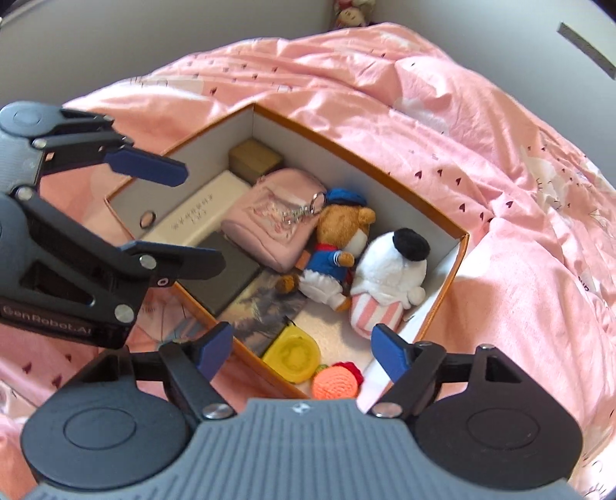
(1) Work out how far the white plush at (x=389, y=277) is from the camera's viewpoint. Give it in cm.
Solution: Somewhere near 26.6 cm.
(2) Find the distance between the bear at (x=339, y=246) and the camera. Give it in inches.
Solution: 11.6 in from the camera.
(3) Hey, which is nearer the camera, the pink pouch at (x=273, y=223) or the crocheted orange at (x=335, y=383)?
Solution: The crocheted orange is nearer.
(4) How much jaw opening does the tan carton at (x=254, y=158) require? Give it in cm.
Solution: Looks like 6.1 cm.
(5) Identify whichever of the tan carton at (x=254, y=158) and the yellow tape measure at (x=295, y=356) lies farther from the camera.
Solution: The tan carton is the farther one.
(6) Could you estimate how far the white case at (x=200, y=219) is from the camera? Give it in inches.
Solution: Roughly 12.9 in from the viewpoint.
